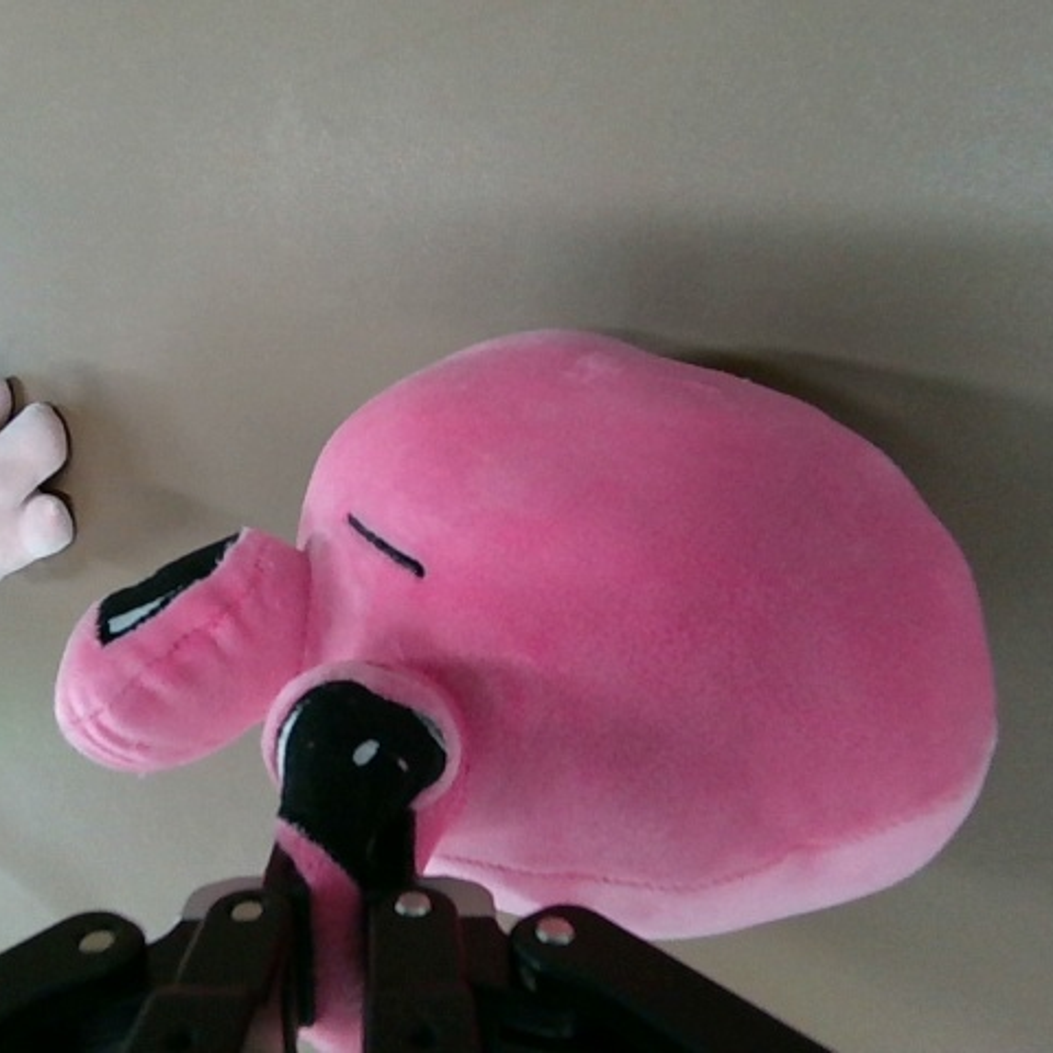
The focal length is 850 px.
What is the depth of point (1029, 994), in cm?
27.0
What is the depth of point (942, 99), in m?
0.223
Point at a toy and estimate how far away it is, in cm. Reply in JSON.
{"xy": [672, 619], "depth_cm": 16.2}
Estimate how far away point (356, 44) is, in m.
0.323
